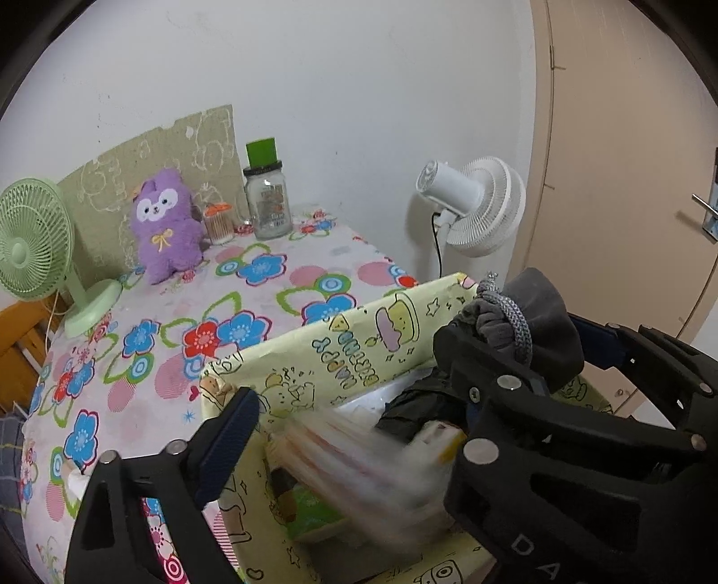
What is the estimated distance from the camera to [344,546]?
12.7 centimetres

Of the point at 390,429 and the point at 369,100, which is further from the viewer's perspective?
the point at 369,100

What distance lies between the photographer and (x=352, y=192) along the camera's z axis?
2.189 ft

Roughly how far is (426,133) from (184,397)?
815mm

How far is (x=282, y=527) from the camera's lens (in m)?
0.109

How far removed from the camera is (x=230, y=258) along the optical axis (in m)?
0.449

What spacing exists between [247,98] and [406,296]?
55.9 centimetres

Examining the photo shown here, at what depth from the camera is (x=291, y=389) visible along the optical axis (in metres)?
0.176

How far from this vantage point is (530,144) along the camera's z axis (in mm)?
804

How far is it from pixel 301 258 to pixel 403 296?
283 millimetres

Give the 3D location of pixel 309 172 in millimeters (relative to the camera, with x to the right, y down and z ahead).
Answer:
(-124, -332, 581)

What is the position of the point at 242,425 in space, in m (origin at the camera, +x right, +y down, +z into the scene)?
(-0.044, 0.041, 0.089)

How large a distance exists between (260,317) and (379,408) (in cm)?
18.9

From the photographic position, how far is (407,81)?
526 mm

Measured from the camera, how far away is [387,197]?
724mm

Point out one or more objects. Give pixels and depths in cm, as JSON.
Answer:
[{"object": "blurred plastic bag", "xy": [359, 467], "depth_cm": 12.9}]

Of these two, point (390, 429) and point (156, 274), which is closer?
point (390, 429)

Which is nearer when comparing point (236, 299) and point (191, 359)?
point (191, 359)
